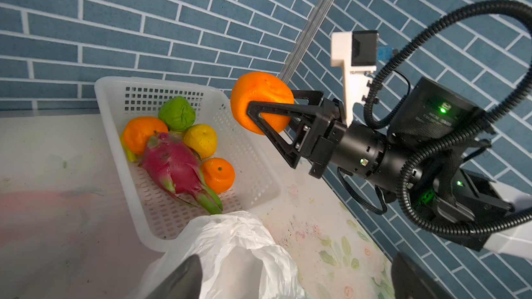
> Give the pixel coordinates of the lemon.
[201, 141]
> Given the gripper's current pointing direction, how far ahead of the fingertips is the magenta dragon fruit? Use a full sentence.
Depth-wise, along the approach, the magenta dragon fruit lies in front of the fingers by 26.6 cm.
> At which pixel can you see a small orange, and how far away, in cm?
[218, 174], 46.3 cm
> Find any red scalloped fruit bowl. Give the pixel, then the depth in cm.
The camera can't see the red scalloped fruit bowl from here.
